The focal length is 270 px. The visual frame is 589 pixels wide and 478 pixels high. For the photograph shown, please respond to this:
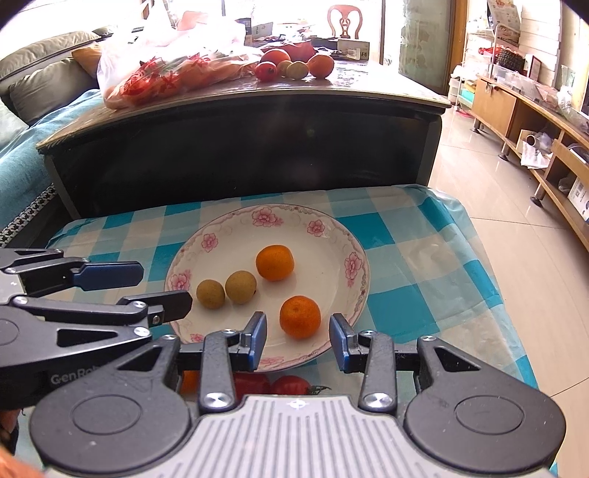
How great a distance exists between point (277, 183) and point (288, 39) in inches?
16.89

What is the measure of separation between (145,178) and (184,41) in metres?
0.204

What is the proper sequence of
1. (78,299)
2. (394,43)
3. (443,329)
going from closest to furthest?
(443,329) → (78,299) → (394,43)

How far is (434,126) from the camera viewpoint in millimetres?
275

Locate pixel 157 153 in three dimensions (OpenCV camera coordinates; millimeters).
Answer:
(-174, -132, 297)

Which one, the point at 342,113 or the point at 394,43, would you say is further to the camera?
the point at 394,43

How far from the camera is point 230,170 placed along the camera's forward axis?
32.1cm

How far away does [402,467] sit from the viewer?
36 mm

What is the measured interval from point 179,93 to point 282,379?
34.0 cm

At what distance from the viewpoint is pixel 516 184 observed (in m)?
0.890

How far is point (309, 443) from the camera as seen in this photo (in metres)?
0.045

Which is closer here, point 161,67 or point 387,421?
point 387,421

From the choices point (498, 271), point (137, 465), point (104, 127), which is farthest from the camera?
point (498, 271)

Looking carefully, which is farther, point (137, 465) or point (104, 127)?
point (104, 127)

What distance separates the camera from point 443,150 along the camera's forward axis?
110.5 centimetres

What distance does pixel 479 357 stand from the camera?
0.179 meters

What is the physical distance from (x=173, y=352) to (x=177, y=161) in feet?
0.970

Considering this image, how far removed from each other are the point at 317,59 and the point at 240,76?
111 millimetres

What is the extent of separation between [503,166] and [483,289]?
124.5cm

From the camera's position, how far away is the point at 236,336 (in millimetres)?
99

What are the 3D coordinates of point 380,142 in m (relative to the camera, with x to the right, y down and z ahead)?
(0.101, -0.138, 0.299)

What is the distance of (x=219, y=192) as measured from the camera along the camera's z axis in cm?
34.1

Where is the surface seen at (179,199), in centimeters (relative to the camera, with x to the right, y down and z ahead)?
(-15.8, -7.9, 34.4)
